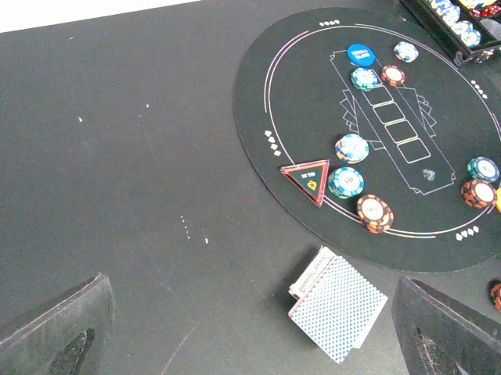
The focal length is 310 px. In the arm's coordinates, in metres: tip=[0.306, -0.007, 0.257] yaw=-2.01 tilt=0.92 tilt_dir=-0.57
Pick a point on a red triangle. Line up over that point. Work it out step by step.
Red triangle: at (308, 176)
Spot straight below the gripper: (215, 328)
Gap right in the picture ≈ 0.110 m
Gap up in the picture ≈ 0.183 m
Picture right, in the arm's axes = (cos(yaw), sin(yaw)) = (cos(-2.01), sin(-2.01)) = (-0.425, -0.905)
Picture up, in the arm's axes = (-sin(yaw), cos(yaw)) = (0.905, -0.425)
Move = gap right · picture right + gap up · picture up = 0.110 · (-0.425, -0.905) + 0.183 · (0.905, -0.425) = (0.119, -0.177) m
Goal = tip + move = (0.306, -0.007) + (0.119, -0.177) = (0.425, -0.184) m
Distance to move = √(0.119² + (-0.177)²) = 0.213 m
Already lined up (within 0.02 m)? 0.213 ≥ 0.02, so no
